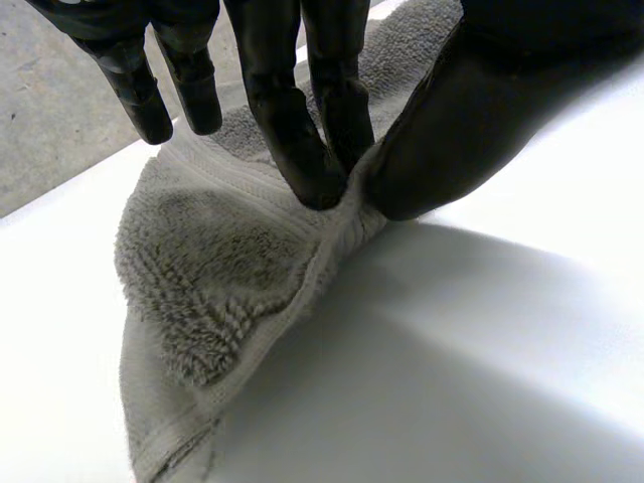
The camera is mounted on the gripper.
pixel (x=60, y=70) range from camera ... 20.9in
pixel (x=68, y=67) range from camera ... 21.0in
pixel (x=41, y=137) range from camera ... 21.0in
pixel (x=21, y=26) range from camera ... 19.6in
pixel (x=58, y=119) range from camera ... 21.3in
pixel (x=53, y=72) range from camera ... 20.7in
